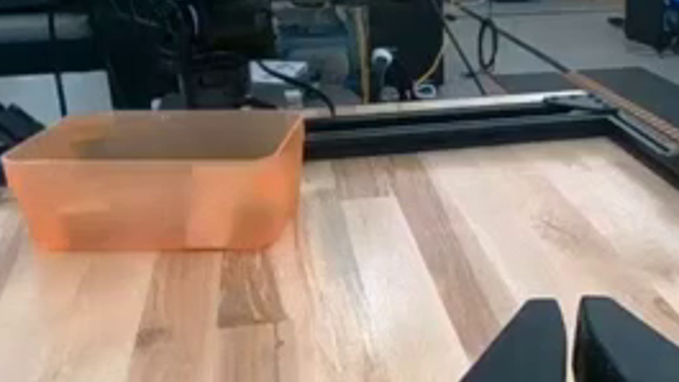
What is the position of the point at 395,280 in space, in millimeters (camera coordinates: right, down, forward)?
(38, 57, 532)

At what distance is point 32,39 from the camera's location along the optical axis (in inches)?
44.84

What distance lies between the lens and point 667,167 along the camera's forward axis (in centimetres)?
67.5

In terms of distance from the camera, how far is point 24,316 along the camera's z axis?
0.527m

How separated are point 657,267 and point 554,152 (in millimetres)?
252

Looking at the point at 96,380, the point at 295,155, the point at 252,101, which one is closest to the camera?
the point at 96,380

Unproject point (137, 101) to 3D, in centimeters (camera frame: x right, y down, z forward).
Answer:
(-26.1, -11.9, 116.8)

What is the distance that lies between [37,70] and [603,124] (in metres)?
0.746

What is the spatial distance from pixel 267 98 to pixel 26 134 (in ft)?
0.745

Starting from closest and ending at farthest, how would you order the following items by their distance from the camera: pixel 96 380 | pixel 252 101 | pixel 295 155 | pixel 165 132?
pixel 96 380, pixel 295 155, pixel 165 132, pixel 252 101

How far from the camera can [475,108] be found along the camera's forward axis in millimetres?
842

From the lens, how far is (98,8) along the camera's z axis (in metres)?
1.138

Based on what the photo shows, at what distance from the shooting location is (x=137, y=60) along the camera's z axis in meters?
1.149

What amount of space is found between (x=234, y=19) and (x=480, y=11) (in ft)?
16.338

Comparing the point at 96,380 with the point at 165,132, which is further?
the point at 165,132

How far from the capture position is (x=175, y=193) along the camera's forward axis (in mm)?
584

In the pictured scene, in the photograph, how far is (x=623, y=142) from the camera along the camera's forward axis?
760 mm

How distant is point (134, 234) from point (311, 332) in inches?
6.95

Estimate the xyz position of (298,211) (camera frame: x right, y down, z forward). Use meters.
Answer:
(-0.028, 0.016, 0.658)

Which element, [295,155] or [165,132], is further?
[165,132]

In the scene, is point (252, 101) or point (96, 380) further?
point (252, 101)

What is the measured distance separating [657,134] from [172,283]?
45.0 centimetres

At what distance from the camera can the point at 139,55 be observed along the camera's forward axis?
45.10 inches
